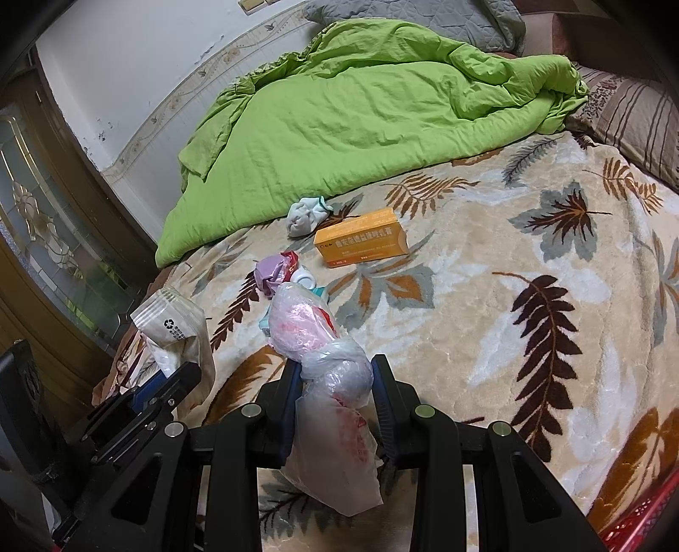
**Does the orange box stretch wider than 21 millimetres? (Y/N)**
Y.

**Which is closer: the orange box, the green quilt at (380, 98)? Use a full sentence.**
Weighing the orange box against the green quilt for camera distance, the nearer is the orange box.

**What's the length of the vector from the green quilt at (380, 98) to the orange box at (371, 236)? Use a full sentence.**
The estimated distance from the orange box at (371, 236) to the green quilt at (380, 98) is 421 millimetres.

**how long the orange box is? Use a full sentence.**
The longest visible dimension of the orange box is 103 millimetres.

